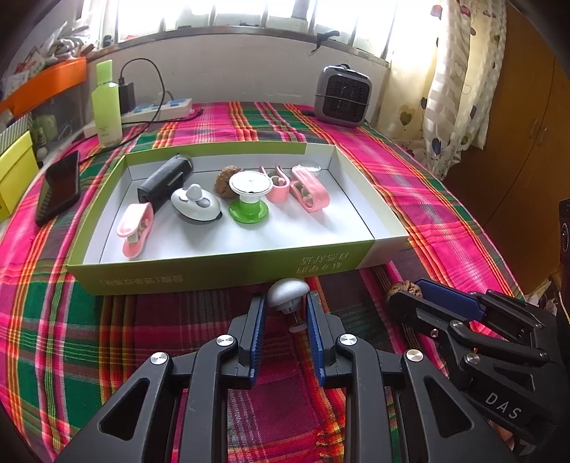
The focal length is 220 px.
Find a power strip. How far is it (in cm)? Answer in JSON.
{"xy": [176, 111], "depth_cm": 33.3}
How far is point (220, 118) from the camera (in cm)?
36.0
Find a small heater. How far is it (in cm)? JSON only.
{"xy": [342, 96], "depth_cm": 37.0}
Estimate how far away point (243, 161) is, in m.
0.224
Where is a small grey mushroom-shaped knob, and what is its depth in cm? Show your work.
Location: (288, 293)
Opposite edges: (278, 310), (295, 278)
Size in pixels = sqrt((295 - 278)^2 + (310 - 278)^2) = 36 px
Physical size: about 2.0 cm
Distance from the camera = focal length * physical size / size in pixels = 220 * 2.0 / 36 = 12.2 cm
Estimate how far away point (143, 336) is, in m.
0.105
